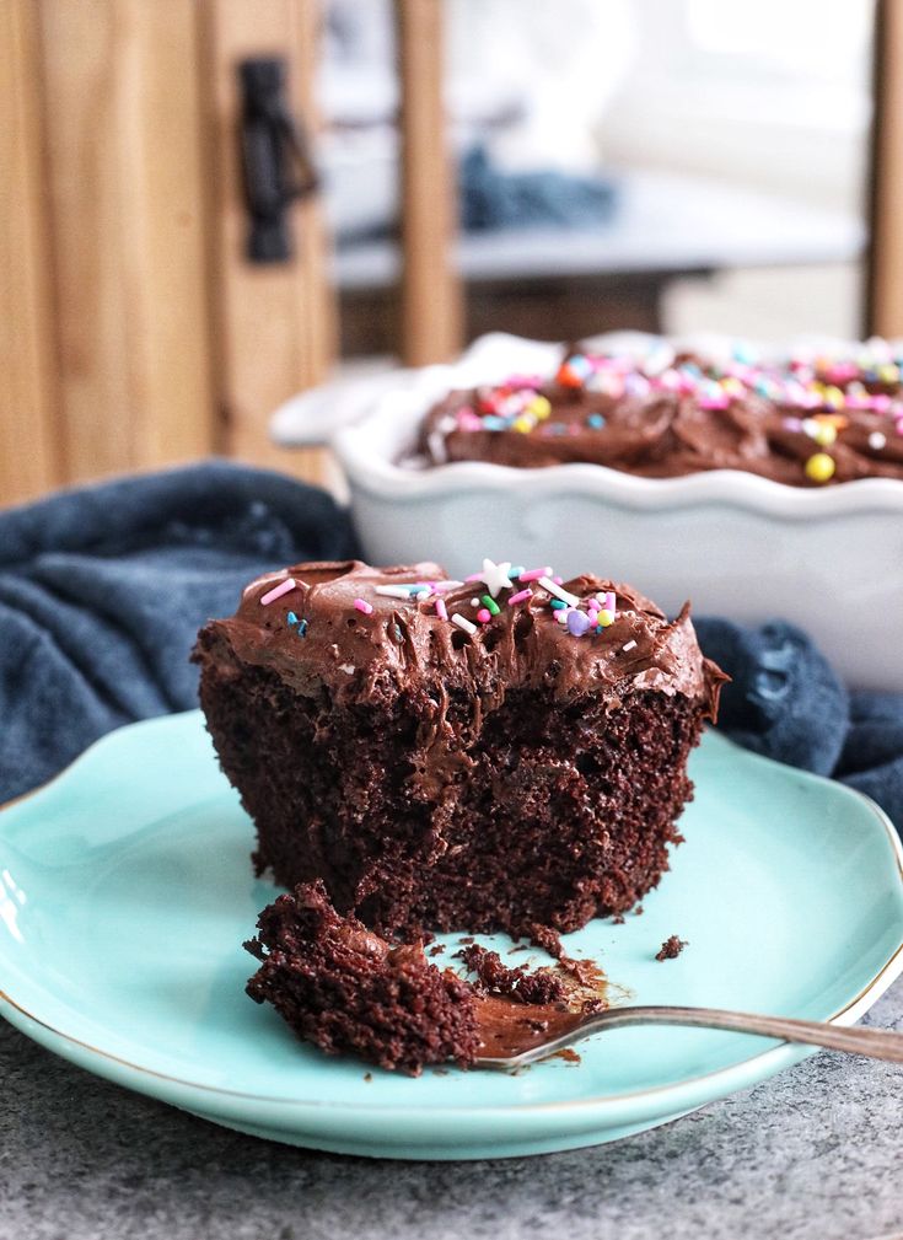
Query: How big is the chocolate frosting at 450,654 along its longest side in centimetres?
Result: About 8.2 centimetres.
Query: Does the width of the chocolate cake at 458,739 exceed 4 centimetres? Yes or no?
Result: Yes
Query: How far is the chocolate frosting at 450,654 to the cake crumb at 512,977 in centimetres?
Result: About 5.1 centimetres apart.
